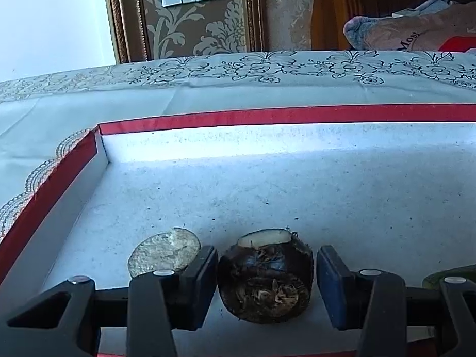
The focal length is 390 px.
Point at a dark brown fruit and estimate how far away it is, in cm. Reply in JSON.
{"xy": [266, 275], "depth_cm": 13.3}
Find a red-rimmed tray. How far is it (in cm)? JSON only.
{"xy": [29, 211], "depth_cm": 19.4}
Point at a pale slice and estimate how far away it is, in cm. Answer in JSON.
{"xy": [163, 252], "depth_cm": 16.4}
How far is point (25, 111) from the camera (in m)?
0.43
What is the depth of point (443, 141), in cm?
28.5
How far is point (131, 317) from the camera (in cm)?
7.7
